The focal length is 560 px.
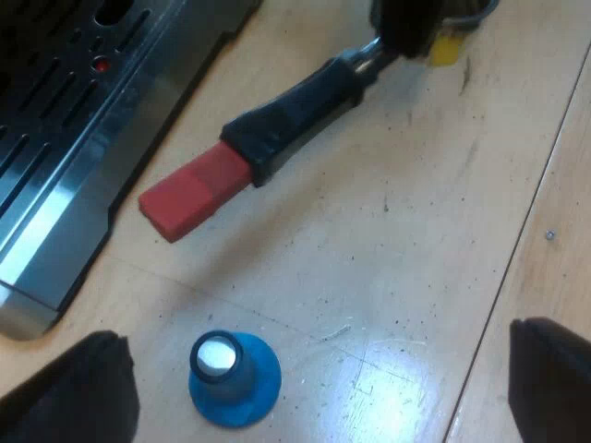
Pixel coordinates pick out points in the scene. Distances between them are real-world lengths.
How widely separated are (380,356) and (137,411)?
0.21 meters

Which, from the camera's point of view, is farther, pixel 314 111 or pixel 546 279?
pixel 546 279

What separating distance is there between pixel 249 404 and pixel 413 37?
200mm

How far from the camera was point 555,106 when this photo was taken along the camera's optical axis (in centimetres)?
38.3

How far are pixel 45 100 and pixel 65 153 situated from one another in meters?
0.04

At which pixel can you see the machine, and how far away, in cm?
[54,139], 31.9 cm

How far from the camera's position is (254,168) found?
0.826ft

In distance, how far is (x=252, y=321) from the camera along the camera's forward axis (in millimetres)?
331

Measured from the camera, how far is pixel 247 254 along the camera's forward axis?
0.35 meters

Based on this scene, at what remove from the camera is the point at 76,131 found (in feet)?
1.05

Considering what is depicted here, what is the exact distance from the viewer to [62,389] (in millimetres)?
91

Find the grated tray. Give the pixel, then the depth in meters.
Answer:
(36, 175), 0.311 meters

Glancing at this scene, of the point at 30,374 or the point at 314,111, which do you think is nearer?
the point at 314,111

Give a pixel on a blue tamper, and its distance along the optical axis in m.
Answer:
[235, 377], 0.259 m

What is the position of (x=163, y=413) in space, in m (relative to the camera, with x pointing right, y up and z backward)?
(-0.077, -0.099, -0.313)

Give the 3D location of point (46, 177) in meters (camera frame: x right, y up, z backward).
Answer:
(-0.141, 0.032, -0.310)

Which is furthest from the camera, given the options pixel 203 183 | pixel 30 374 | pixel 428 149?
pixel 428 149

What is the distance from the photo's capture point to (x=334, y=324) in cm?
32.8

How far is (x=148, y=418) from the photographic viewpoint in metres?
0.31

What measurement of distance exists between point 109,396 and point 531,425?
8.1 cm
